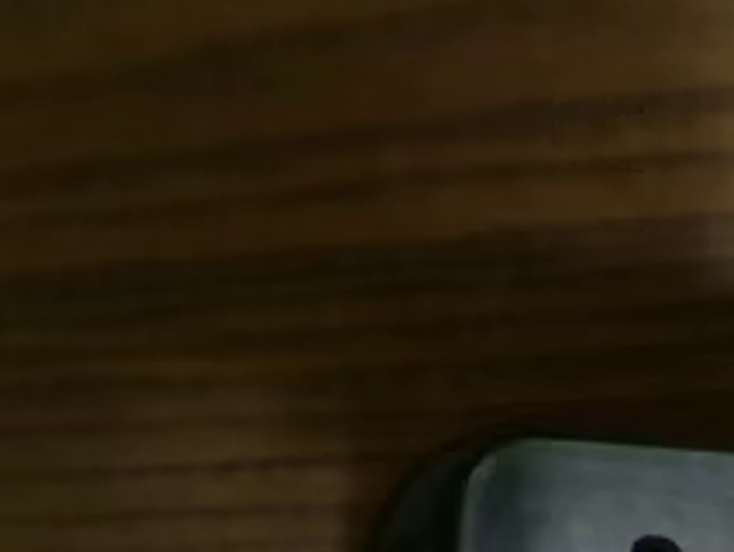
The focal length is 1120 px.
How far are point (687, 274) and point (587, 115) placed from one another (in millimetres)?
33

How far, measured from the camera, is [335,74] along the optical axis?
0.197m

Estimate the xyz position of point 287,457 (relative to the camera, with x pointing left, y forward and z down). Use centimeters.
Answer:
(1.3, 20.0, 3.1)

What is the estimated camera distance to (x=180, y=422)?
0.664ft

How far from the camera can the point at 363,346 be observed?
0.648ft

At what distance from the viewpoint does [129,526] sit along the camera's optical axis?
20.4 centimetres

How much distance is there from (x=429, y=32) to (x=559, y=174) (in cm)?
3.4

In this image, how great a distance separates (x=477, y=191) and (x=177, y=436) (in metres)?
0.067

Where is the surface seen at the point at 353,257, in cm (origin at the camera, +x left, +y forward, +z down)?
(0.2, 19.7, -0.4)

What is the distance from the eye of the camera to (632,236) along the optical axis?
190 mm

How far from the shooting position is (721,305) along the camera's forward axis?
7.40 inches

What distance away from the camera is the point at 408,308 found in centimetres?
19.6

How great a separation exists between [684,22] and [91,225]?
11.0cm

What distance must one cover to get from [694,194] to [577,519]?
0.059m

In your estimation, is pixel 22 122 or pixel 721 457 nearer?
pixel 721 457

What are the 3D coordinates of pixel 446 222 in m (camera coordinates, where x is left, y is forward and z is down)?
(-0.014, 0.195, -0.009)

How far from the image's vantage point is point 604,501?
0.187 metres

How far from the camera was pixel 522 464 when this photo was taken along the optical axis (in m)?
0.190
